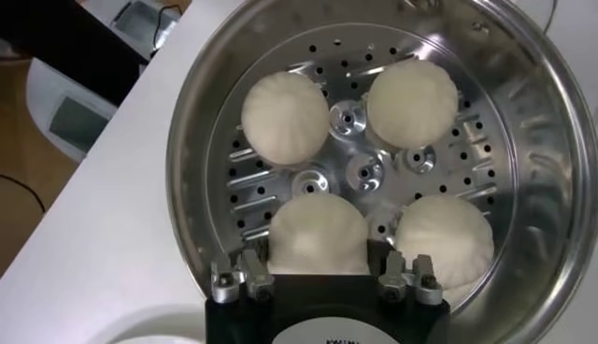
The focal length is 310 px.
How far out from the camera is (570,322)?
406 millimetres

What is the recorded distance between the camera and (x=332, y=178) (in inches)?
10.89

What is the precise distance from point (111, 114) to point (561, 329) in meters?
1.130

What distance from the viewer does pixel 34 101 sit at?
93.3cm

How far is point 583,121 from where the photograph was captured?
20.9 cm

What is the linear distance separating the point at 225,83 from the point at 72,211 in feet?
1.018

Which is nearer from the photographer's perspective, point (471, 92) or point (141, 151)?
point (471, 92)

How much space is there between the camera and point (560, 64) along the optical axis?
0.212 m

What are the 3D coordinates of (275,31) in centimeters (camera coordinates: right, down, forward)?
(-2.3, -12.1, 26.0)

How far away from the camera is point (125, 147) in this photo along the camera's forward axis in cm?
41.9

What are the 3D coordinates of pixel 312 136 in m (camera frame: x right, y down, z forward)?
(0.008, -0.030, 0.243)

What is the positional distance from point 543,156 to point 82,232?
519mm

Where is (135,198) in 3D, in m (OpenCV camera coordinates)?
(-0.225, 0.034, 0.409)

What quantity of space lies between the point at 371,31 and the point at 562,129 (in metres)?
0.175

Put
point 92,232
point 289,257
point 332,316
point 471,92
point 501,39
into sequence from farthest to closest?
point 92,232 > point 471,92 > point 501,39 > point 289,257 > point 332,316

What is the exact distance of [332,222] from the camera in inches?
8.69

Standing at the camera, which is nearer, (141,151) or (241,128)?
(241,128)

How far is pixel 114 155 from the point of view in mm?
417

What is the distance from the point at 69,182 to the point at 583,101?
0.548 meters

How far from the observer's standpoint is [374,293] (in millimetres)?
144

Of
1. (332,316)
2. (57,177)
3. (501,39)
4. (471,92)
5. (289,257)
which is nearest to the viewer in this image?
(332,316)

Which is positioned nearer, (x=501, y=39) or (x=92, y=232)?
(x=501, y=39)

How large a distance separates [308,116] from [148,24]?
104.6 cm
